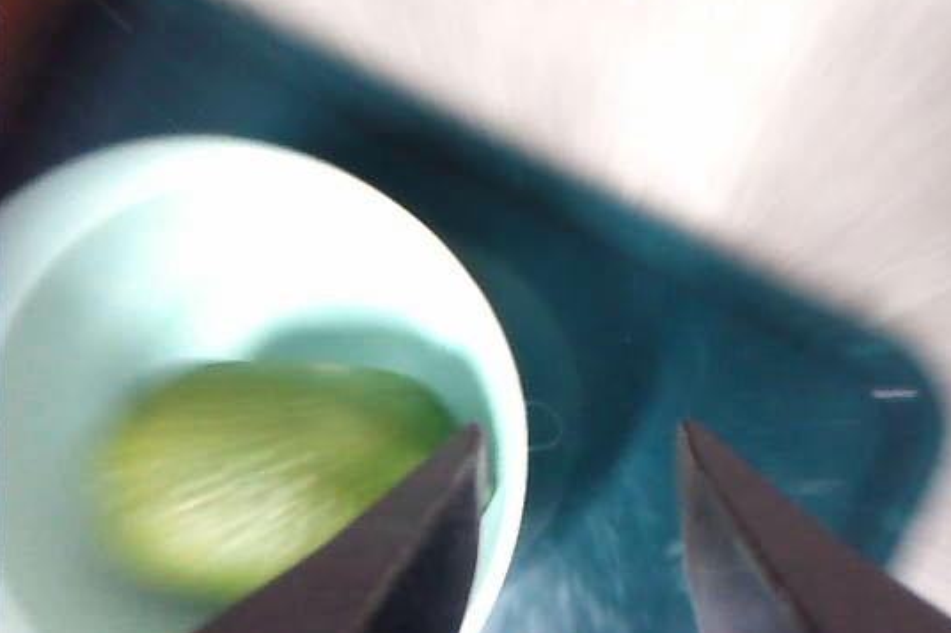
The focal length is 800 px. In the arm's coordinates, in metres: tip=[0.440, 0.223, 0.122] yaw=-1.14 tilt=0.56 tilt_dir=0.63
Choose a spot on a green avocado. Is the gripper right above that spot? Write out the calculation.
Green avocado: pixel (243, 474)
Going straight down, the gripper lands at: (617, 432)
Error right in the image ≈ -0.072 m
Error up in the image ≈ -0.008 m
Image right, in the arm's axes = (cos(yaw), sin(yaw)) = (cos(-1.14), sin(-1.14)) = (0.418, -0.909)
Image up, in the arm's axes = (-sin(yaw), cos(yaw)) = (0.909, 0.418)
Move = error right × image right + error up × image up = -0.072 × (0.418, -0.909) + (-0.008) × (0.909, 0.418) = (-0.037, 0.062) m
Target = tip + move = (0.440, 0.223) + (-0.037, 0.062) = (0.403, 0.285) m
Distance to move = √((-0.037)² + 0.062²) = 0.072 m
Lined up (within 0.02 m)? 0.072 ≥ 0.02, so no
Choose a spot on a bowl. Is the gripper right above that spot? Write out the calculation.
Bowl: pixel (102, 279)
Going straight down, the gripper lands at: (617, 432)
Error right in the image ≈ -0.117 m
Error up in the image ≈ 0.034 m
Image right, in the arm's axes = (cos(yaw), sin(yaw)) = (cos(-1.14), sin(-1.14)) = (0.418, -0.909)
Image up, in the arm's axes = (-sin(yaw), cos(yaw)) = (0.909, 0.418)
Move = error right × image right + error up × image up = -0.117 × (0.418, -0.909) + 0.034 × (0.909, 0.418) = (-0.018, 0.121) m
Target = tip + move = (0.440, 0.223) + (-0.018, 0.121) = (0.422, 0.344) m
Distance to move = √((-0.018)² + 0.121²) = 0.122 m
Lined up (within 0.02 m)? 0.122 ≥ 0.02, so no
